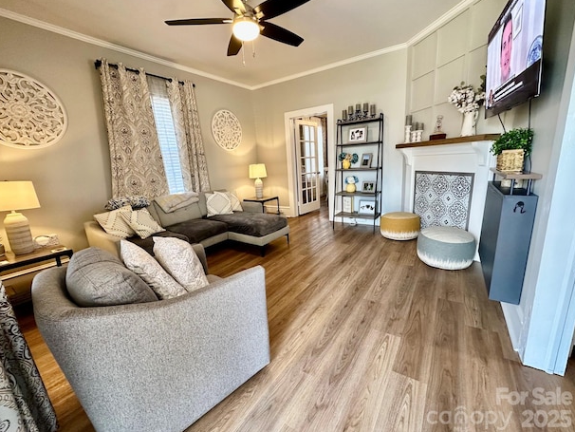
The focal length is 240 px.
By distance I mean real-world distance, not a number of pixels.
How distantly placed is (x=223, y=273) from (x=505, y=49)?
10.4 ft

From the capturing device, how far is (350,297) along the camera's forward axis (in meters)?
2.15

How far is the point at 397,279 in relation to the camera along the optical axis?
94.8 inches

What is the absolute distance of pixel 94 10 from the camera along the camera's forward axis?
239 centimetres

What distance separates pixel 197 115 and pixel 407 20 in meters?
3.16

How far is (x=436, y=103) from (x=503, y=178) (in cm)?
168

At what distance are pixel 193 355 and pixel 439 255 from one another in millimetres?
2462

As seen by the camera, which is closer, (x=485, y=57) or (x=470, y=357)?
(x=470, y=357)

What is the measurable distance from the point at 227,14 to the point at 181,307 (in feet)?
9.84

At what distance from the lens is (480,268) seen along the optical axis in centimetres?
253

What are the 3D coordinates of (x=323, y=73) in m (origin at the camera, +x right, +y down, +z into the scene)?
(0.63, -2.50, 4.25)

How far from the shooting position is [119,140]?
307 centimetres

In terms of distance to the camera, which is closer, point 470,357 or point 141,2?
point 470,357

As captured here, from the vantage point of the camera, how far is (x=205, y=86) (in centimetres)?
415

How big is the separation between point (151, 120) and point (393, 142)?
3613mm

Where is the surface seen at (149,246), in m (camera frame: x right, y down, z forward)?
(-1.42, 0.31, 2.50)

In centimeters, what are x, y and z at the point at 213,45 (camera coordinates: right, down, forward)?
(-97, -223, 317)

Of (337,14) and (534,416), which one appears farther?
(337,14)

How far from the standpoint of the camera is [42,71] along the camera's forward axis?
256 centimetres

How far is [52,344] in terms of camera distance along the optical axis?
88 cm

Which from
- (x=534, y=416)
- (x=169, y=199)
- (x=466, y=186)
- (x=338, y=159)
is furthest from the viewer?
(x=338, y=159)

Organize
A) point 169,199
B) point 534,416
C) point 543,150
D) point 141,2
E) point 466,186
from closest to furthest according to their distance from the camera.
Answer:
point 534,416 → point 543,150 → point 141,2 → point 466,186 → point 169,199

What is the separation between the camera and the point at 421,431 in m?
1.09
